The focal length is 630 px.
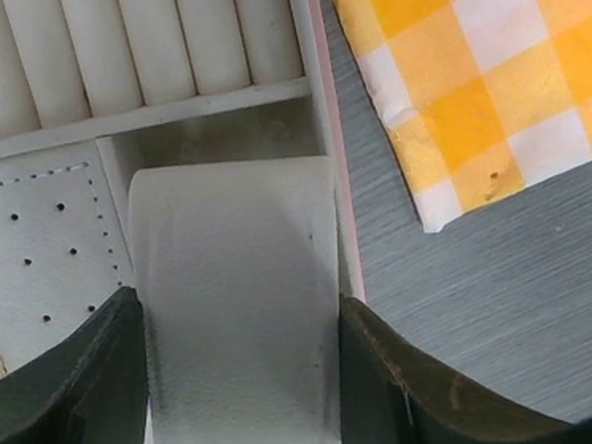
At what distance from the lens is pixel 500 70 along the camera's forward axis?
0.22 metres

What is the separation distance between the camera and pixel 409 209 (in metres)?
0.24

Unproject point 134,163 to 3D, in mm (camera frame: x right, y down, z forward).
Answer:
(-40, -15, 154)

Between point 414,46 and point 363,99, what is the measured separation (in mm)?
25

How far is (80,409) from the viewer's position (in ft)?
0.26

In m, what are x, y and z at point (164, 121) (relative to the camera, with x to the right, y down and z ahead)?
(-0.031, -0.024, 0.147)

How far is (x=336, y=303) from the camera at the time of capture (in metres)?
0.14

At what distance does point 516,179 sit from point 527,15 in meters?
0.06

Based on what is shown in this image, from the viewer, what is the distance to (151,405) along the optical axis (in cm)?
13.7

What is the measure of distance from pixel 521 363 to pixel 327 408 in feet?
0.52

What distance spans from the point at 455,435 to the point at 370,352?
40 millimetres

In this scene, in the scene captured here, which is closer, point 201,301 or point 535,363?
point 201,301

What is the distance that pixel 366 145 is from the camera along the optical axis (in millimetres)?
231

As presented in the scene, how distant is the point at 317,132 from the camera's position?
0.484 feet

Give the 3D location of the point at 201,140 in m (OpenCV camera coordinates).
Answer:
(-0.024, -0.021, 0.159)

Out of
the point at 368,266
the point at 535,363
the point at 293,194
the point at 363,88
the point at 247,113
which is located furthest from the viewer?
the point at 535,363

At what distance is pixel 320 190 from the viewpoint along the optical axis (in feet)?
0.43

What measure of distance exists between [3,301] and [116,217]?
3.9 centimetres

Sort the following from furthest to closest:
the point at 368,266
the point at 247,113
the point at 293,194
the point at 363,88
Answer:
the point at 368,266 > the point at 363,88 > the point at 247,113 > the point at 293,194

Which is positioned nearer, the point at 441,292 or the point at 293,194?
the point at 293,194

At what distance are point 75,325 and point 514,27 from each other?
0.17m

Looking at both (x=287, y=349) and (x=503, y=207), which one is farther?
(x=503, y=207)

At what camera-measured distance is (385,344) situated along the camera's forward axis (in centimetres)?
10.8
